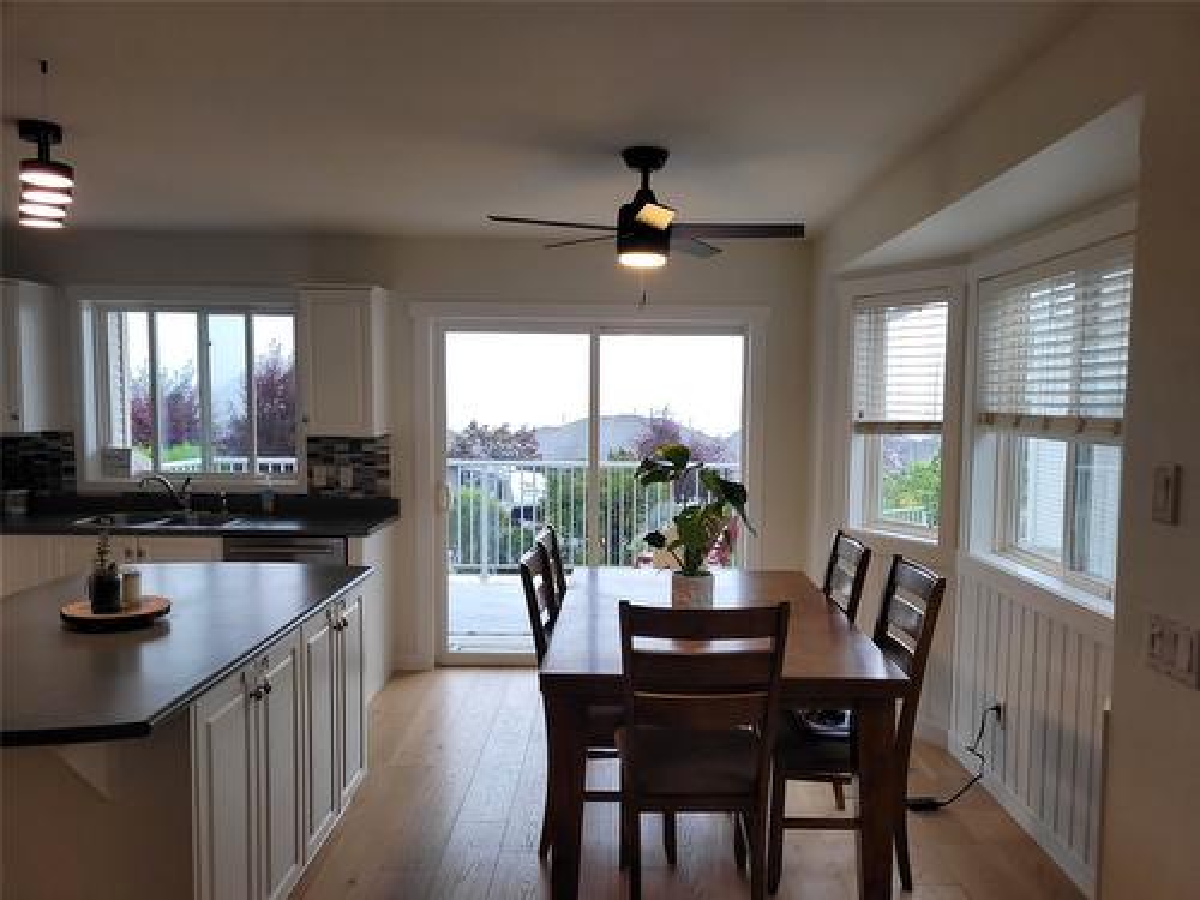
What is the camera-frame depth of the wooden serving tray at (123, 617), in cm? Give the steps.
Edges: (60, 619), (171, 609)
Real size across the line of sight ~ 29.5 cm
Apparent size = sqrt((171 - 60)**2 + (619 - 609)**2) = 111 px
Focal length ~ 790 px
Depth = focal length * real size / apparent size = 790 * 29.5 / 111 = 210.0 cm
